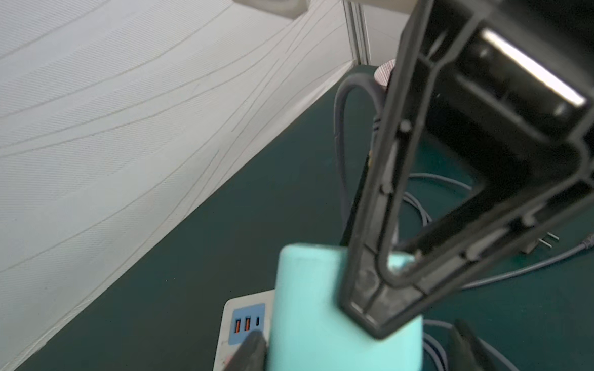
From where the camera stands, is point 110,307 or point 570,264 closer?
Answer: Point 570,264
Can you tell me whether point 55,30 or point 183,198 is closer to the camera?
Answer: Point 55,30
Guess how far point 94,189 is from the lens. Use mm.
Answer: 463 millimetres
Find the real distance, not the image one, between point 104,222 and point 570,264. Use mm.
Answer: 547 millimetres
